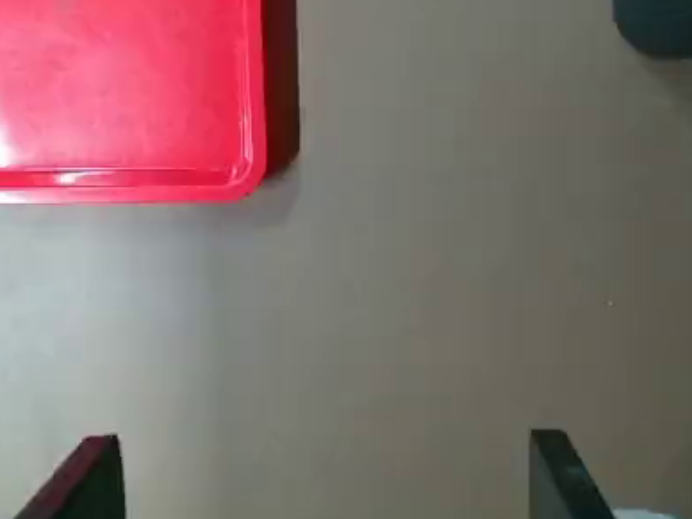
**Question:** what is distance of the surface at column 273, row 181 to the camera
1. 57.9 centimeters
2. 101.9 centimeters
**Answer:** 1. 57.9 centimeters

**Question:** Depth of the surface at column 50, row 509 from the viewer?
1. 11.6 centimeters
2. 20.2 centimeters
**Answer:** 1. 11.6 centimeters

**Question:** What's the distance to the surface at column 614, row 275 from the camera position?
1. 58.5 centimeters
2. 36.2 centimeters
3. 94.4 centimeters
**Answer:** 1. 58.5 centimeters

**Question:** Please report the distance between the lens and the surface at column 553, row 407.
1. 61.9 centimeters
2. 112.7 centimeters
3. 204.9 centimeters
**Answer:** 1. 61.9 centimeters

